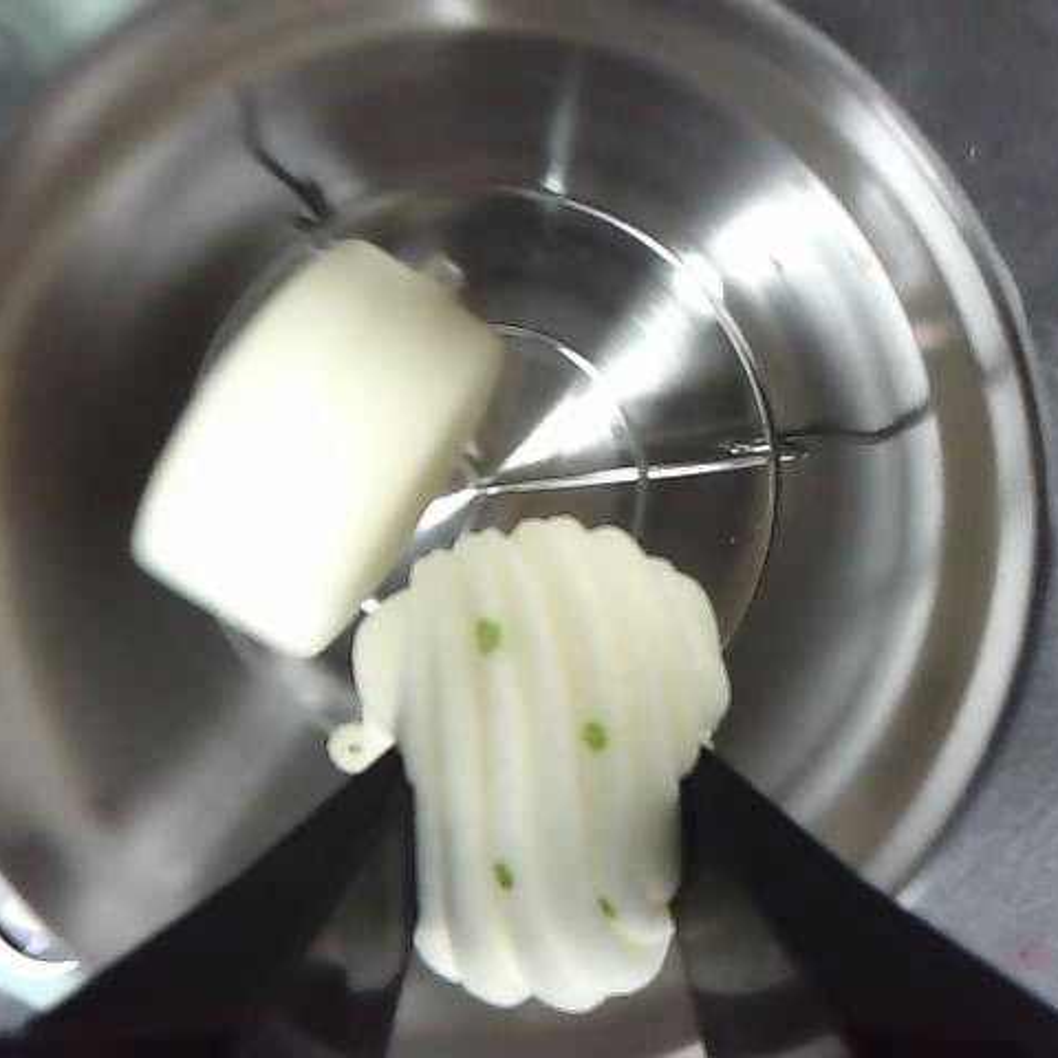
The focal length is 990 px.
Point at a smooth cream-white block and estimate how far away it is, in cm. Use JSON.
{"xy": [329, 419], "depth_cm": 14.1}
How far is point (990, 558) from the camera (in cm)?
13.6
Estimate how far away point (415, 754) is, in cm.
10.7
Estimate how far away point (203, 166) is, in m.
0.143
